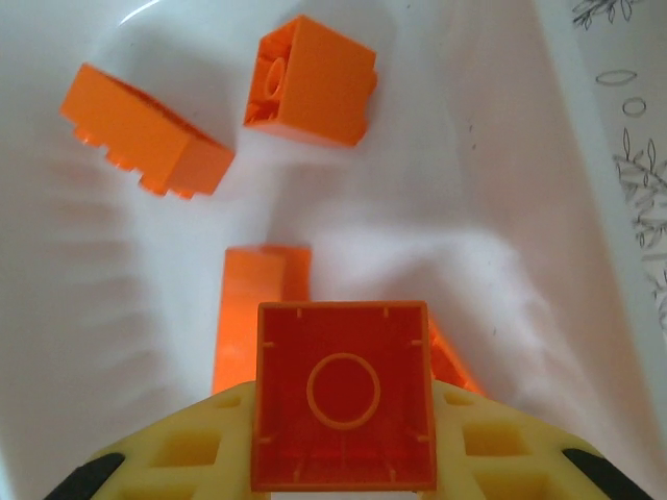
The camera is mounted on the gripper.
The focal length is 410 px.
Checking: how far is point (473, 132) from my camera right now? 13.6 centimetres
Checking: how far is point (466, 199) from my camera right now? 13.8 centimetres
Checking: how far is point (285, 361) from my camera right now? 7.0 centimetres
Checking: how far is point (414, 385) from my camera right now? 6.7 centimetres
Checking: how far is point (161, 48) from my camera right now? 15.5 centimetres
